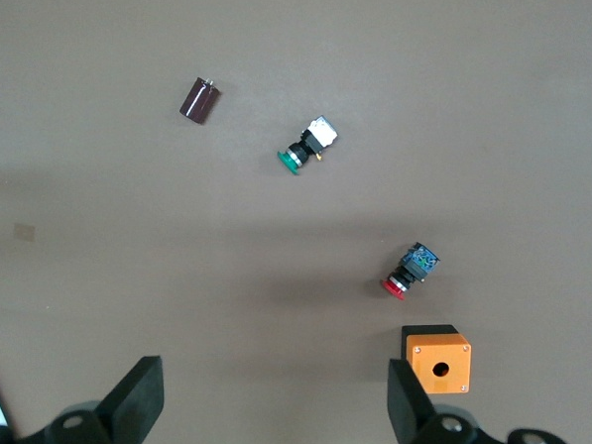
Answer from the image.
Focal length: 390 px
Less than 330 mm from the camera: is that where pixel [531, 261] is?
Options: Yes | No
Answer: No
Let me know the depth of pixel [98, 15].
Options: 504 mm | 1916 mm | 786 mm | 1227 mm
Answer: 504 mm
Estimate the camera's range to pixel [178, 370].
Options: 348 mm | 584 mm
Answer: 584 mm
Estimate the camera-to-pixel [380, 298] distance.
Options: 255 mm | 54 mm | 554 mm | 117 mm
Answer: 554 mm
